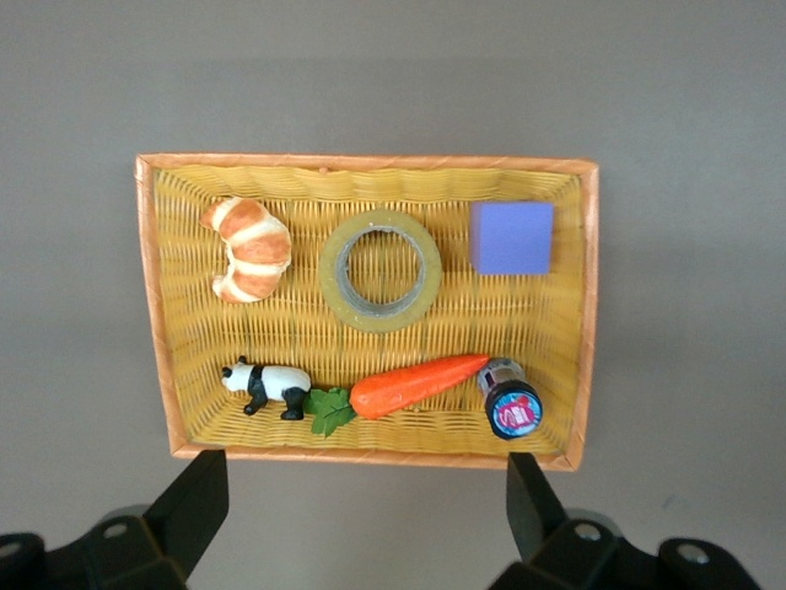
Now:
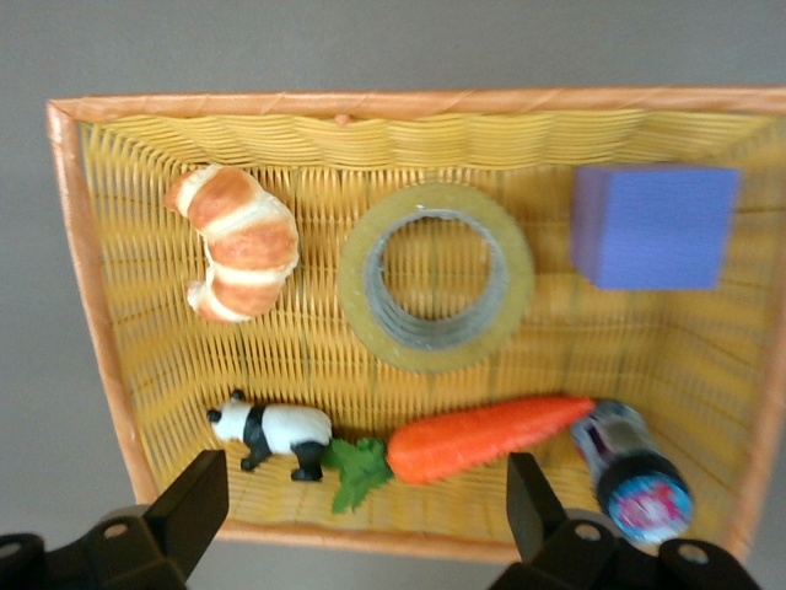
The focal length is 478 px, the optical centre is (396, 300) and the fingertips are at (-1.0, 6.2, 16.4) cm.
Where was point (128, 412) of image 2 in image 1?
[168, 365]
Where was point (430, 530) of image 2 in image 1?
[379, 447]
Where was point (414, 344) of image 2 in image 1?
[368, 314]
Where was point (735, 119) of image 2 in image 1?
[552, 175]
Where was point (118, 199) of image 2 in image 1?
[171, 218]
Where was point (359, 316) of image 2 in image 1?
[332, 294]
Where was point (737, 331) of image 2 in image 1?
[567, 303]
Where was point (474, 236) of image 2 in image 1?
[407, 243]
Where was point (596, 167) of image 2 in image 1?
[477, 202]
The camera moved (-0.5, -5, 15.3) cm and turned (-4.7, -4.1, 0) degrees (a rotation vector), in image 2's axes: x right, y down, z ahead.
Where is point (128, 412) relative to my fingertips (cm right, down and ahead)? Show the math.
Match in image 1: (168, 365)
Lens distortion: small
Without the rotation = (168, 365) rotated by (4.7, 4.1, 0) degrees = (210, 324)
Disparity in y = 324 - 412 = -88 px
Pixels from centre = 324 - 300 = 24 px
Depth = (focal length * move down - pixels from centre * move ahead) / disparity = (478 * (-5) - 24 * 15.3) / (-88) = (-2390 - 367.2) / (-88) = -2757.2 / (-88) = 31.3 cm
Right of the camera ≈ -17.8 cm
Down from the camera ≈ 7.4 cm
Offset = (right, down, depth) - fingertips = (-17.8, 7.4, 31.3) - (-1.0, 6.2, 16.4) = (-16.8, 1.2, 14.9) cm
Between the fingers? no
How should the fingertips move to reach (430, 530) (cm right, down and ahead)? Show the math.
Match in image 1: (379, 447)
Lens distortion: small
Without the rotation = (379, 447) rotated by (4.7, 4.1, 0) degrees = (413, 405)
Disparity in y = 405 - 530 = -125 px
Pixels from centre = 405 - 300 = 105 px
Depth = (focal length * move down - pixels from centre * move ahead) / disparity = (478 * (-5) - 105 * 15.3) / (-125) = (-2390 - 1606.5) / (-125) = -3996.5 / (-125) = 32.0 cm
Right of the camera = (x - centre x) * depth / focal length = (430 - 396) * 32.0 / 478 = 2.3 cm
Down from the camera = (y - centre y) * depth / focal length = (530 - 300) * 32.0 / 478 = 15.4 cm
Offset = (right, down, depth) - fingertips = (2.3, 15.4, 32.0) - (-1.0, 6.2, 16.4) = (3.3, 9.2, 15.6) cm
Between the fingers? no
